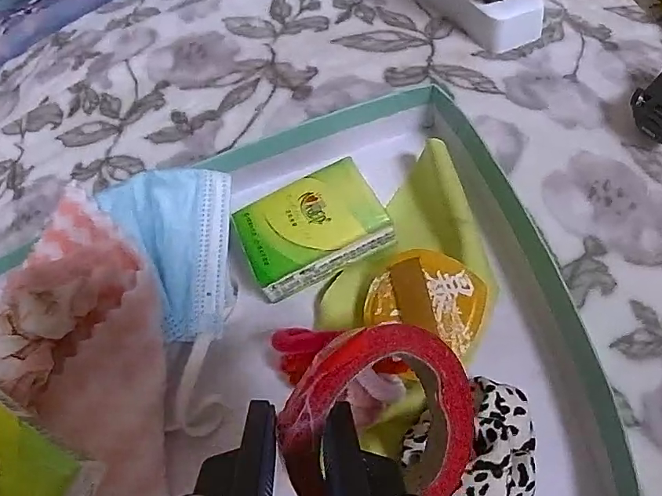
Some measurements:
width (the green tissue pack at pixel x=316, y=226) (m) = 0.062
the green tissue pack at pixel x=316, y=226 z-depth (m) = 0.206
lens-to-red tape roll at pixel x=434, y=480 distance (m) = 0.118
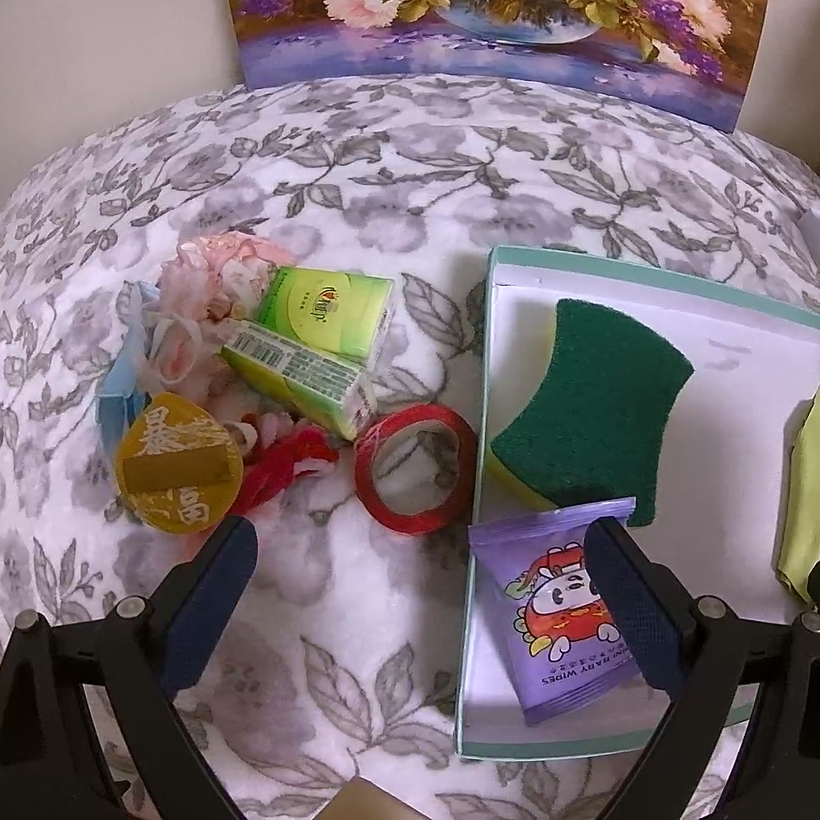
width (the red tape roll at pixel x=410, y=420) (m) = 0.051
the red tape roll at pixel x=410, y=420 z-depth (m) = 0.180
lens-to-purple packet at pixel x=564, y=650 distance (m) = 0.133
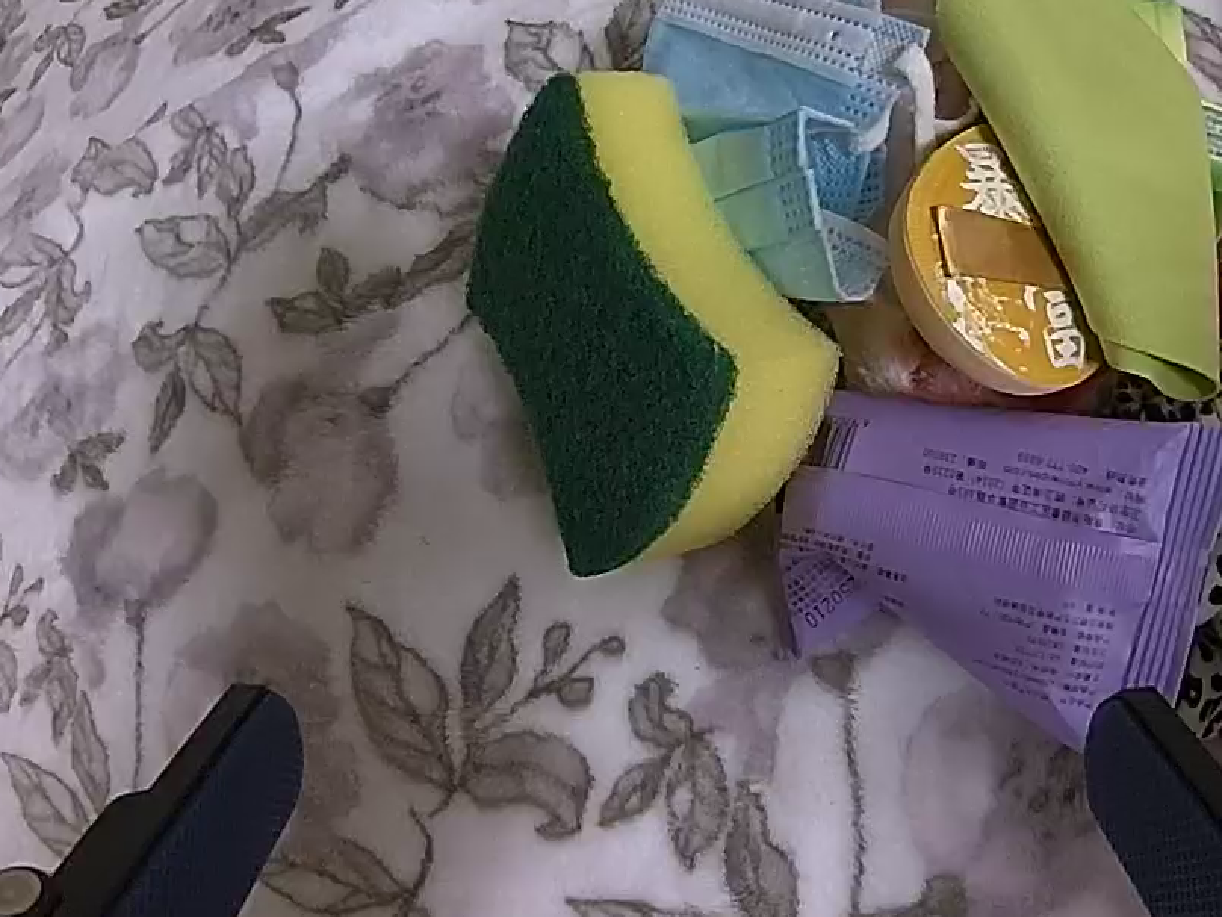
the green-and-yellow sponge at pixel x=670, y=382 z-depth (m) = 0.166
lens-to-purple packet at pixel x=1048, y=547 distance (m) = 0.152
